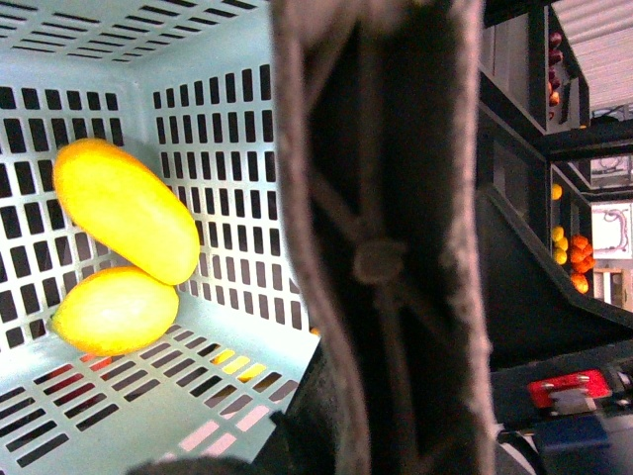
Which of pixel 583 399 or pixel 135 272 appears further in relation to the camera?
pixel 135 272

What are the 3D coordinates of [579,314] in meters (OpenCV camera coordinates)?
(0.083, 0.022, 0.123)

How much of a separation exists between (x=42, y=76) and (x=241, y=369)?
232 millimetres

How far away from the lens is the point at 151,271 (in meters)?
0.29

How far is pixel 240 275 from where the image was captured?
0.30 m

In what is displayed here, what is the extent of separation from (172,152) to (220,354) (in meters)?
0.16

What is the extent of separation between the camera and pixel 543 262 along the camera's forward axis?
131 mm

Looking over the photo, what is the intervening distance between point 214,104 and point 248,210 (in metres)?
0.07

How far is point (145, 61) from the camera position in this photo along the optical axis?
271 millimetres

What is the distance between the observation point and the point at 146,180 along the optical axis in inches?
10.33

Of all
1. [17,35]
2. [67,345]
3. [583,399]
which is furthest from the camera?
[67,345]

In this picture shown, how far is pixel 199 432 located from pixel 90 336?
108 mm

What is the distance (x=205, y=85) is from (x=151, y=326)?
0.580 feet

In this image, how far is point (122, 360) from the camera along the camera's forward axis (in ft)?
0.94

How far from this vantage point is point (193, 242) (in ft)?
0.95

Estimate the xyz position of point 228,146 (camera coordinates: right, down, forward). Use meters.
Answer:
(-0.059, -0.066, 0.269)

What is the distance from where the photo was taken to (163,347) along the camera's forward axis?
0.990 feet

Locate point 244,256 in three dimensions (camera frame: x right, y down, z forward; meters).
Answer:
(-0.052, 0.010, 0.293)

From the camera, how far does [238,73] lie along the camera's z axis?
0.821ft

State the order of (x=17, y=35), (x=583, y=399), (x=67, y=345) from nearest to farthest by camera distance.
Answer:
(x=583, y=399), (x=17, y=35), (x=67, y=345)

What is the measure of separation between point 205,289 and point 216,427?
0.13m

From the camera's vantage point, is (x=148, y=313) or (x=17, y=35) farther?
(x=148, y=313)
